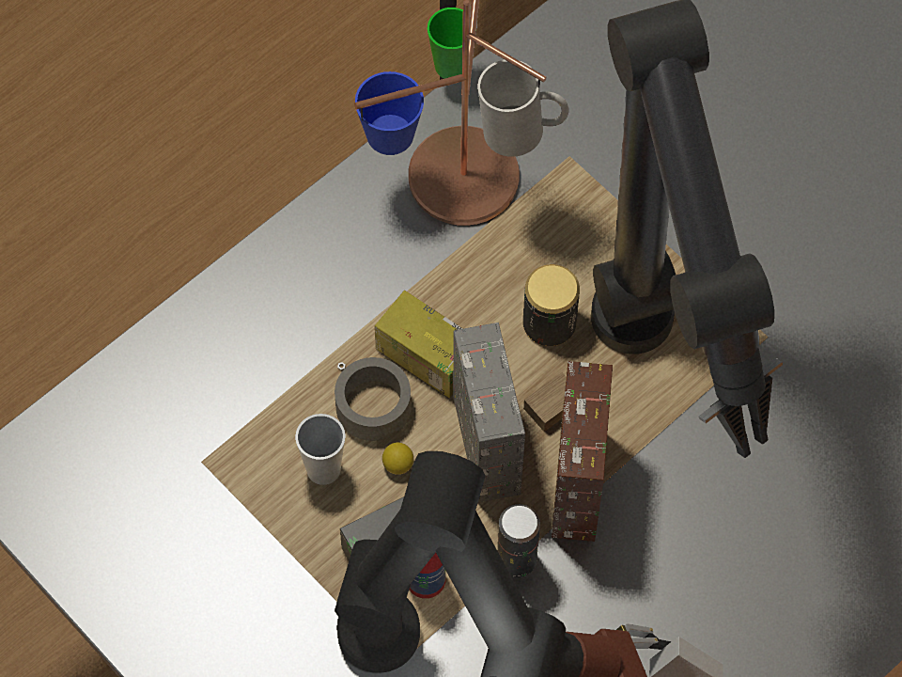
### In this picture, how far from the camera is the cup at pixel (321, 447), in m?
3.52

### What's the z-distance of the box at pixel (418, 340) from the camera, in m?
3.54

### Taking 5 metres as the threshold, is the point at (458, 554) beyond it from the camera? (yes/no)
no

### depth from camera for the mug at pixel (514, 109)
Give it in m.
3.37

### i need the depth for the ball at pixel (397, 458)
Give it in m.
3.50

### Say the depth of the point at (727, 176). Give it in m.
3.74

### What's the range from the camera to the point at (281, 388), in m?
3.59

